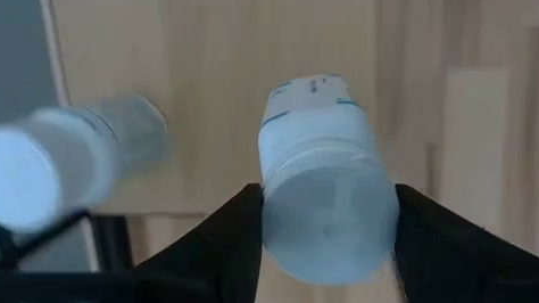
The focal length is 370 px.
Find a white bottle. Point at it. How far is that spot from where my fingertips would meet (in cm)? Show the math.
Where the fingertips would meet: pixel (332, 205), depth ≈ 11.0 cm
White bottle: pixel (332, 204), depth ≈ 9.5 cm
Forward = object depth − fingertip depth = 9.5 − 11.0 = -1.5 cm
Right of the fingertips ≈ -0.1 cm
Down from the fingertips ≈ -0.3 cm
Straight-line distance = √(forward² + right² + down²) = √((-1.5)² + (-0.1)² + (-0.3)²) = 1.5 cm
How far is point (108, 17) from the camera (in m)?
0.219
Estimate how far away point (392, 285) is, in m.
0.291
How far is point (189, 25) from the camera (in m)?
0.216
